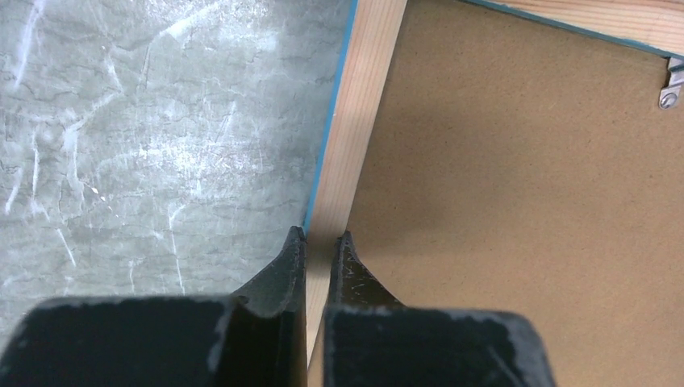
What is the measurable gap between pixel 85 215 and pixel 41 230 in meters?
0.021

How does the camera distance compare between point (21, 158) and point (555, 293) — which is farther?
point (555, 293)

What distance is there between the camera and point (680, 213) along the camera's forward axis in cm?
15.9

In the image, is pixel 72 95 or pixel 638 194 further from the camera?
pixel 638 194

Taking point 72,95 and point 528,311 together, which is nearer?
point 72,95

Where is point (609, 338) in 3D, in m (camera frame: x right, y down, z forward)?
(0.152, 0.081, 0.195)

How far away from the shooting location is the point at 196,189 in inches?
5.80

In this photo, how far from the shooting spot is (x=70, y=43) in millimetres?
119

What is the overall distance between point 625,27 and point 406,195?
95mm

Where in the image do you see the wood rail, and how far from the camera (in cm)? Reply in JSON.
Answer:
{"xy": [363, 106], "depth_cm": 11.7}

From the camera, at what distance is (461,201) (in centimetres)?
14.9

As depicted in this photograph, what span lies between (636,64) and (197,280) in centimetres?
20.6

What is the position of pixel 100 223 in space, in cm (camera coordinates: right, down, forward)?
(-10.5, 1.2, 15.1)

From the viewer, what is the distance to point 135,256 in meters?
0.160

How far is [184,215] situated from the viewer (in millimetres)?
153

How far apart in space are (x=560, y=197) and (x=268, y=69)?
0.133 metres

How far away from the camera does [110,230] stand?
0.153 metres

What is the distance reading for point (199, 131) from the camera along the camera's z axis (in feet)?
0.448
